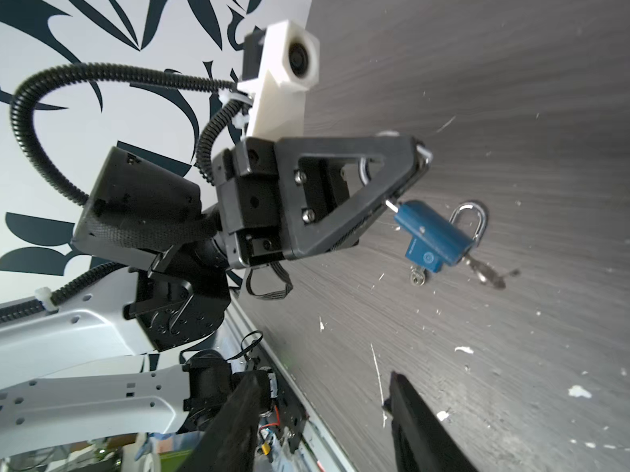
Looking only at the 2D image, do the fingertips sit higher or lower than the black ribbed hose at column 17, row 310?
lower
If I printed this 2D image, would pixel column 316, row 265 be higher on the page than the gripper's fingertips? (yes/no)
yes
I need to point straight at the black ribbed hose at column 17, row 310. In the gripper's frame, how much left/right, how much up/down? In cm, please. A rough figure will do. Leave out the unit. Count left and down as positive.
[24, 6]
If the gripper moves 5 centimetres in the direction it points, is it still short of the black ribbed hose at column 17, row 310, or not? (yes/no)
yes
